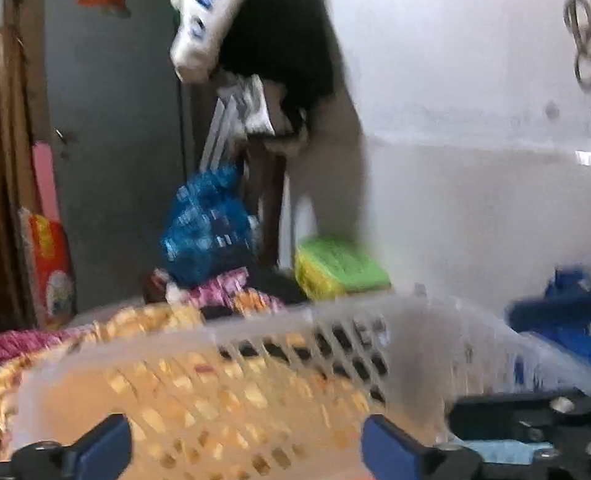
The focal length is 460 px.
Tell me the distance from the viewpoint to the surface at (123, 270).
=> 2.49 m.
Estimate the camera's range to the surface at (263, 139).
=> 1.43 m.
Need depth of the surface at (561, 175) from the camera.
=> 0.76 m.
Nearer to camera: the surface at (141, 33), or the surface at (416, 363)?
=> The surface at (416, 363).
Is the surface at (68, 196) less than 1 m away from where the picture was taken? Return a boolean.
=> False
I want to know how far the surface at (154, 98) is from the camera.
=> 2.44 m.
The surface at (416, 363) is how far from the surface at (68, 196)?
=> 2.37 m.
